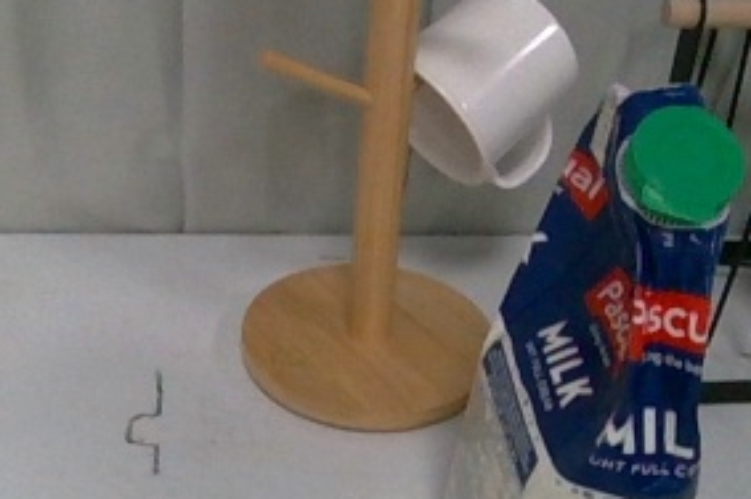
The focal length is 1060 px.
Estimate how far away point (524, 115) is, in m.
0.460
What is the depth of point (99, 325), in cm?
54.7
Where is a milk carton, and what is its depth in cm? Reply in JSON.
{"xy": [571, 492], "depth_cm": 29.7}
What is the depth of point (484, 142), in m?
0.448
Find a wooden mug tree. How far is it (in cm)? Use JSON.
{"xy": [364, 346], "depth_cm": 50.8}
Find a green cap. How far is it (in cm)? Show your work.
Location: (683, 165)
Edge pixels: (635, 134), (730, 197)
Size in pixels = sqrt((730 - 635)^2 + (197 - 134)^2) = 114 px
Actual size: about 2.8 cm
Depth = focal length * actual size / size in pixels = 1060 * 2.8 / 114 = 26.0 cm
